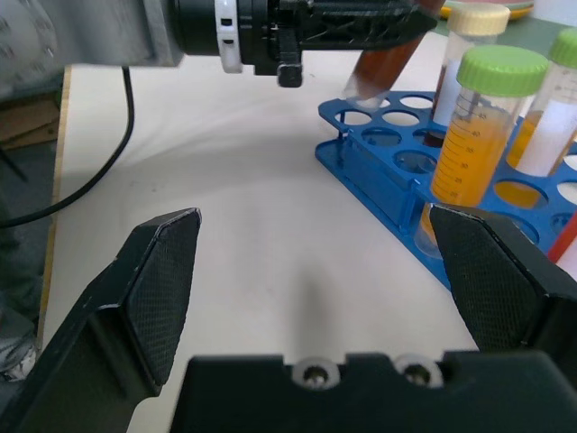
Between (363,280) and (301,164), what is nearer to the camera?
(363,280)

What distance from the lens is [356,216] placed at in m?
0.260

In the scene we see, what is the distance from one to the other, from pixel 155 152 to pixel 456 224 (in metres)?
0.295

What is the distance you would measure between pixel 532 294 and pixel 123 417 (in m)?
0.078

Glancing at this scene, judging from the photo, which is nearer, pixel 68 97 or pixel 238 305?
pixel 238 305

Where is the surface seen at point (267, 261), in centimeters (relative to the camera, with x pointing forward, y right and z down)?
(23.0, -1.1, 3.0)

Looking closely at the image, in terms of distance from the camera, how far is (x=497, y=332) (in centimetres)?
7.2

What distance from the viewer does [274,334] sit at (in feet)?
0.627

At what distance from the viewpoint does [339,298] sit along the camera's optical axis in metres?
0.207

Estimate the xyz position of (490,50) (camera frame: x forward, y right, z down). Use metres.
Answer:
(0.164, 0.094, -0.075)

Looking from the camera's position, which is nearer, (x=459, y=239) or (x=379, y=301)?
(x=459, y=239)

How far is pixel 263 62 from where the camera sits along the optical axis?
0.664 ft

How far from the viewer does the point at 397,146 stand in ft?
0.798

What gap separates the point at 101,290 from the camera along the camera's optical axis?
62mm

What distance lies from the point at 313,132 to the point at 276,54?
0.514ft

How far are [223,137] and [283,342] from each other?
219 mm

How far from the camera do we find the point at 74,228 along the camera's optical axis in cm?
25.9
